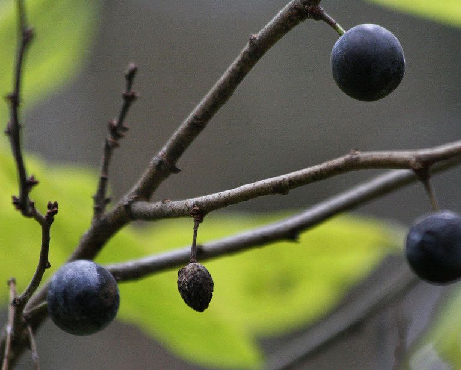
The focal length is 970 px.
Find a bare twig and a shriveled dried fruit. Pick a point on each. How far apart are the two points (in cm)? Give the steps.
Bare twig: pixel (114, 141), depth ≈ 18.5 cm
Shriveled dried fruit: pixel (195, 285), depth ≈ 14.6 cm
Gap in the image plane ≈ 2.9 cm
Depth gap = 18.5 - 14.6 = 3.9 cm
Distance = √(gap in the image plane² + depth gap²) = √(2.9² + 3.9²) = 4.9 cm
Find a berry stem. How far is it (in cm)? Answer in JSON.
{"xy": [194, 240], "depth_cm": 15.3}
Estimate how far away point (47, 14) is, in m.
0.243
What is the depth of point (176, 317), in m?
0.233
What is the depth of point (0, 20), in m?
0.242
